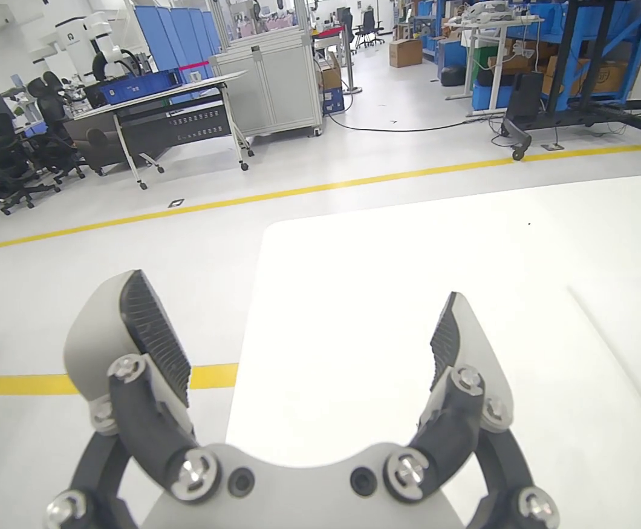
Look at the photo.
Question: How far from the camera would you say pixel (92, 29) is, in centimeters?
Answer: About 303.0 centimeters

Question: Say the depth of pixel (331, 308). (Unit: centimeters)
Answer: About 36.4 centimeters

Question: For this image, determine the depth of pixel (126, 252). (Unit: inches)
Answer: About 79.8 inches

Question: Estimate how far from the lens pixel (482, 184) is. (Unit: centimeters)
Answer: About 188.2 centimeters

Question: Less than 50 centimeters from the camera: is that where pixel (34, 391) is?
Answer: Nope

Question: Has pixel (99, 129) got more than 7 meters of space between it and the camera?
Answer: Nope

